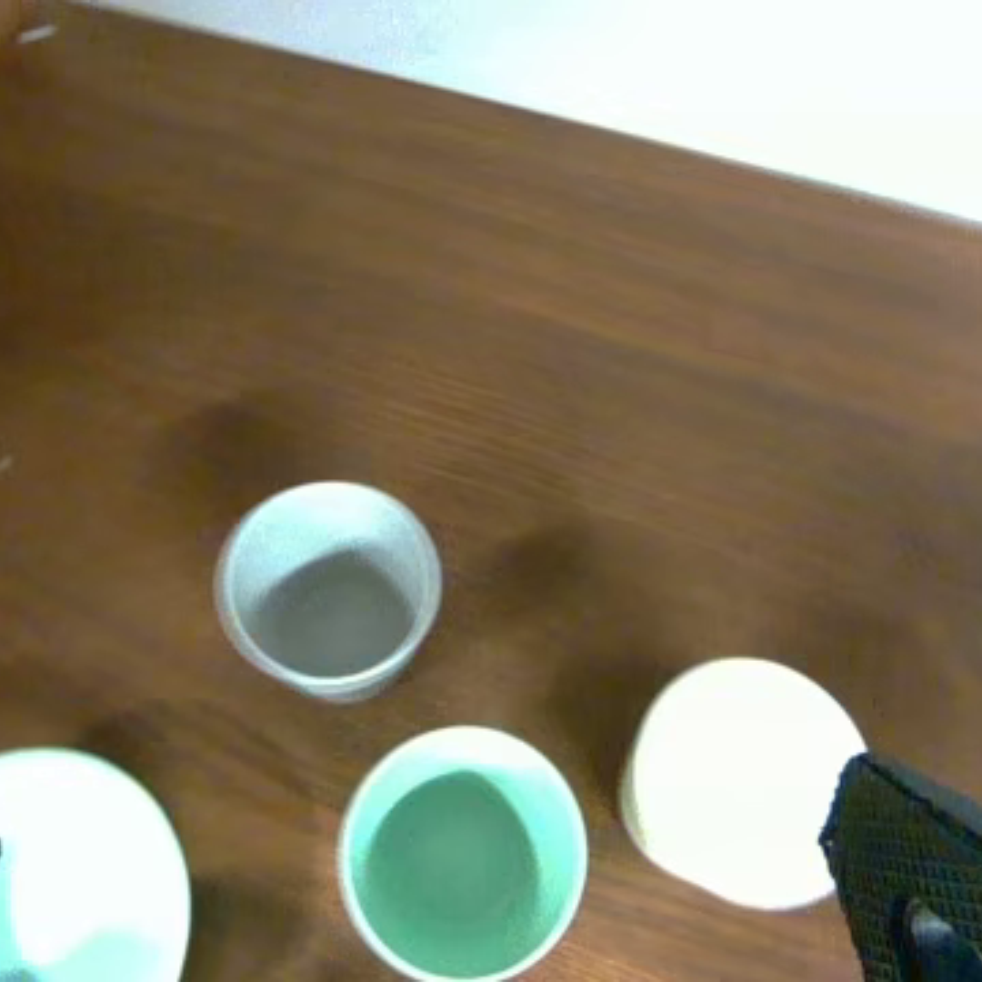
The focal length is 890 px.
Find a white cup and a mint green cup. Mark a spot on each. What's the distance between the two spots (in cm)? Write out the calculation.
White cup: pixel (746, 746), depth ≈ 29.4 cm
Mint green cup: pixel (459, 849), depth ≈ 35.6 cm
Gap in the image plane ≈ 11.0 cm
Depth gap = 35.6 − 29.4 = 6.2 cm
Total distance = √(gap in the image plane² + depth gap²) = √(11.0² + 6.2²) = 12.6 cm
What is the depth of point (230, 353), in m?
0.47
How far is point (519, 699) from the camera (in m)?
0.39
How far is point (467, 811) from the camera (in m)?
0.36
